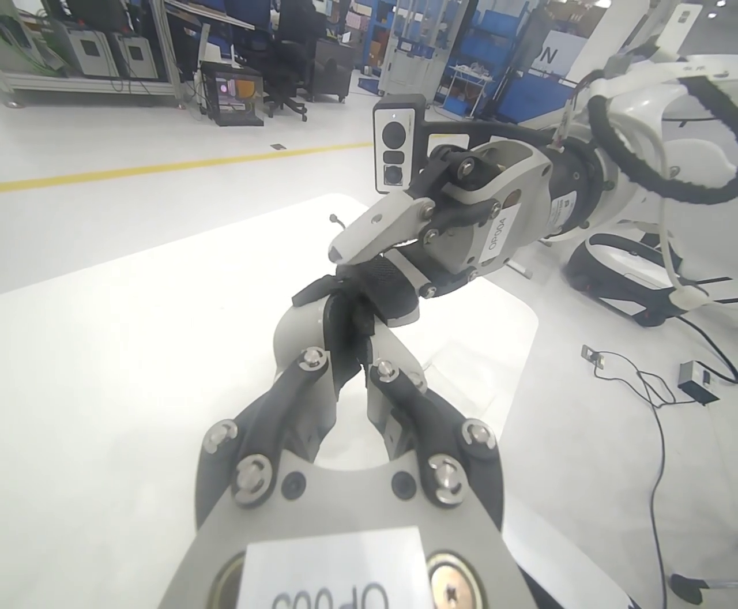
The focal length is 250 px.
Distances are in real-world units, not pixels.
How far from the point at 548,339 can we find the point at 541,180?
1776mm

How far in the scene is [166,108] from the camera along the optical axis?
2.421 metres

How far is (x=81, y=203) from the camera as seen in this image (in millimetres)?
1410

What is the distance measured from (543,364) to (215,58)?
3712 millimetres

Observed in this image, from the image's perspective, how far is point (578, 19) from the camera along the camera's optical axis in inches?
159.82

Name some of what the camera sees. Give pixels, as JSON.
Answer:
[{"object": "black zip tie", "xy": [313, 292]}]

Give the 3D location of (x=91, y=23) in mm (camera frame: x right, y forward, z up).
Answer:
(-2074, 2021, 2197)

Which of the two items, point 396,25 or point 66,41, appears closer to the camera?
point 66,41

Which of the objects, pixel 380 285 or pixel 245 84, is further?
pixel 245 84

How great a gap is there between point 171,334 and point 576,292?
2.522m

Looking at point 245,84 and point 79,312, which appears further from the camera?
point 245,84

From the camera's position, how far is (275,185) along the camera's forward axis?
2024 millimetres

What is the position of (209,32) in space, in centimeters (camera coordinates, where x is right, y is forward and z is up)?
(-129.1, 227.5, 239.3)

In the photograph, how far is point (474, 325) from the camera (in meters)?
0.483

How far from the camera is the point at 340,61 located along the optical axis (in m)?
3.631

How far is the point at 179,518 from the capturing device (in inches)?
9.08

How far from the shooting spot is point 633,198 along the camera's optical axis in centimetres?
15.5

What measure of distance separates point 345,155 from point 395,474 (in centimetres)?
314.1
